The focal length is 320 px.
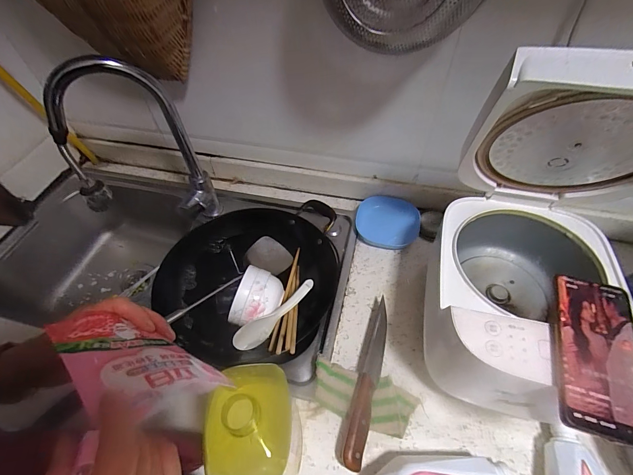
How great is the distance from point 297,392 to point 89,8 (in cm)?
63.1

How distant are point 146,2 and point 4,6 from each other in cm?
40.5

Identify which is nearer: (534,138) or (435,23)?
(435,23)

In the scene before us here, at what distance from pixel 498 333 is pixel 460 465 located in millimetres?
184

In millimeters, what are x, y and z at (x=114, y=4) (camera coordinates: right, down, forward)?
(-274, -315, 432)

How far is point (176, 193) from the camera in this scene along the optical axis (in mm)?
781

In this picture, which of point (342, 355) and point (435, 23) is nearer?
point (435, 23)

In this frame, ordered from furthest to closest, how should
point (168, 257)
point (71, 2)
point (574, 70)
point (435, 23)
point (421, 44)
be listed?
point (168, 257) > point (71, 2) > point (421, 44) > point (435, 23) > point (574, 70)

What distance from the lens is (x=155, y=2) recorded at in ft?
1.408

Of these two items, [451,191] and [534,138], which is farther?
[451,191]

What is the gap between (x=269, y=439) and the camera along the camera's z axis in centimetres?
31.3

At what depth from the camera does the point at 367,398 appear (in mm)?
466

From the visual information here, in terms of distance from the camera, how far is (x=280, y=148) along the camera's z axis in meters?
0.704

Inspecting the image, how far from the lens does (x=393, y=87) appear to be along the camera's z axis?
0.552 m

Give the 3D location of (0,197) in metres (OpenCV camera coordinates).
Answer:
(-0.656, -0.084, 0.663)

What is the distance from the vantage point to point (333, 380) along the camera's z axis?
0.487m

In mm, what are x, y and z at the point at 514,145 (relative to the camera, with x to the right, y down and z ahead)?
(258, -121, 417)

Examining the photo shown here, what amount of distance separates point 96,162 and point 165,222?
23.1 centimetres

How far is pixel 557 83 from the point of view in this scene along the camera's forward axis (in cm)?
30.5

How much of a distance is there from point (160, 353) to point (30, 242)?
2.297 ft

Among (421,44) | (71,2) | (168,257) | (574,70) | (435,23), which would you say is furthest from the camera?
(168,257)

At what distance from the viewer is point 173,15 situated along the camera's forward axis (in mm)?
467

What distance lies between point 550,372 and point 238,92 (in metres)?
0.686
